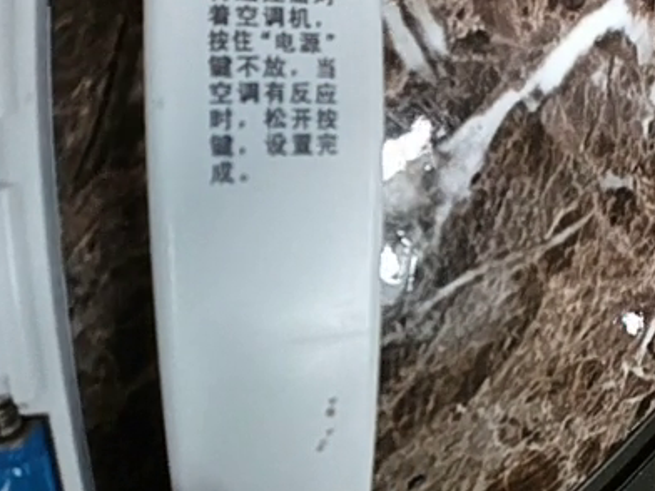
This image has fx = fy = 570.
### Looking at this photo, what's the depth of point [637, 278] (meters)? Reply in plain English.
Point [637, 278] lies at roughly 0.116 meters from the camera.

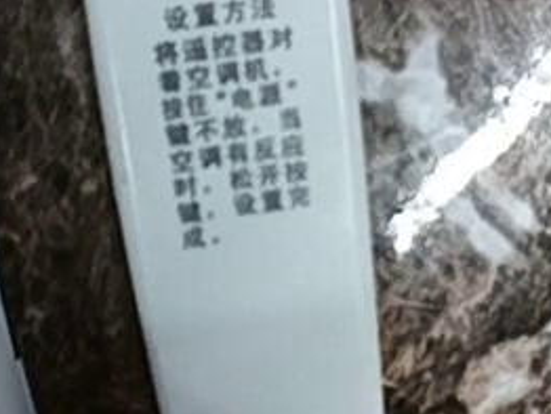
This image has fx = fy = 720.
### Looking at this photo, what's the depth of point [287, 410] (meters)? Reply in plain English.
Point [287, 410] lies at roughly 0.084 meters from the camera.

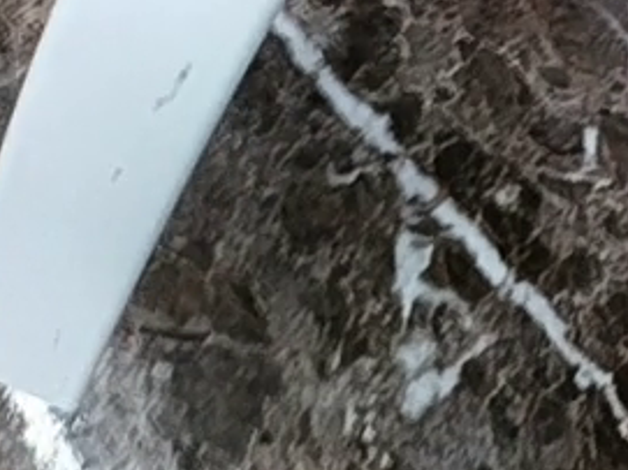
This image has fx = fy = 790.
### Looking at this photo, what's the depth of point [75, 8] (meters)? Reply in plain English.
Point [75, 8] lies at roughly 0.101 meters from the camera.

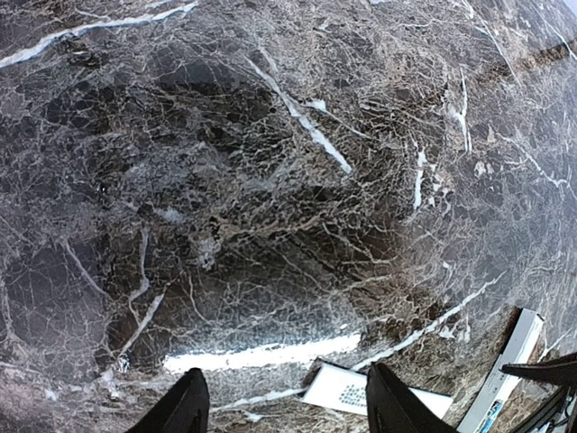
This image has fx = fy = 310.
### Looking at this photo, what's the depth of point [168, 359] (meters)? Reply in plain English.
Point [168, 359] lies at roughly 0.147 meters from the camera.

